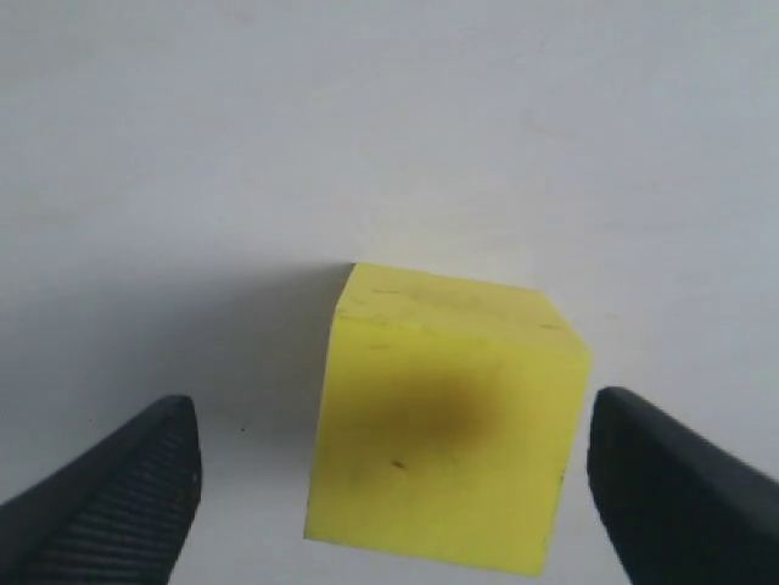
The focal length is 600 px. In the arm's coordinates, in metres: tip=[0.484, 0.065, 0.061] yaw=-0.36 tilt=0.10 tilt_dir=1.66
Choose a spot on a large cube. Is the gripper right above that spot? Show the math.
Large cube: pixel (455, 378)
Where the gripper would land: (396, 388)
Offset right in the picture ≈ 0.014 m
Offset up in the picture ≈ 0.003 m
Picture right, in the arm's axes = (cos(yaw), sin(yaw)) = (cos(-0.36), sin(-0.36)) = (0.936, -0.352)
Picture up, in the arm's axes = (-sin(yaw), cos(yaw)) = (0.352, 0.936)
Move = offset right · picture right + offset up · picture up = 0.014 · (0.936, -0.352) + 0.003 · (0.352, 0.936) = (0.014, -0.002) m
New position = tip + move = (0.484, 0.065) + (0.014, -0.002) = (0.498, 0.063) m
Length of the move = √(0.014² + (-0.002)²) = 0.014 m
Lined up (within 0.02 m)? 0.014 < 0.02, so yes
